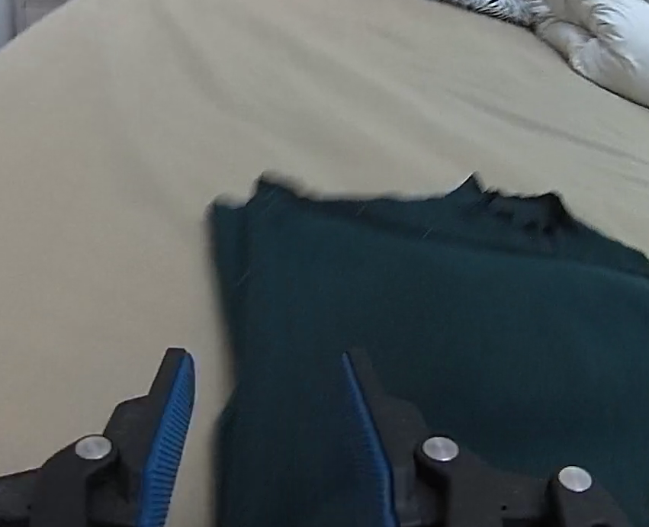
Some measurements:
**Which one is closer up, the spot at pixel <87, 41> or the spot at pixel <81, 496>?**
Closer: the spot at pixel <81, 496>

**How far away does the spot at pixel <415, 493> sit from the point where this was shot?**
The depth is 74 millimetres.

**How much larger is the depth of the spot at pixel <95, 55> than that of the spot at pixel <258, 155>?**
85 millimetres more distance.

